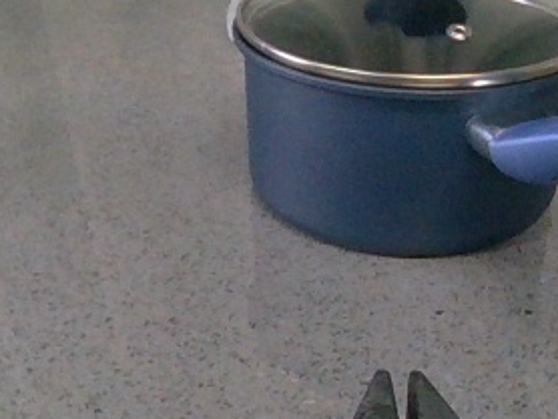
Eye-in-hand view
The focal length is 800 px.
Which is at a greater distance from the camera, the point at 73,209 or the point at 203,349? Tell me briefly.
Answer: The point at 73,209 is further away.
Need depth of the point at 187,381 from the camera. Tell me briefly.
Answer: About 300 millimeters.
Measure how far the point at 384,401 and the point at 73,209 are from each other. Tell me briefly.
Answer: Straight line: 340 millimeters.
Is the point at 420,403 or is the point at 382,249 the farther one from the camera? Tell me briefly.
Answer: The point at 382,249.
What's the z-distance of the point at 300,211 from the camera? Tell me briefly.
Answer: I'd estimate 376 millimeters.
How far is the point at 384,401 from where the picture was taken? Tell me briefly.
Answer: It's roughly 93 millimeters from the lens.
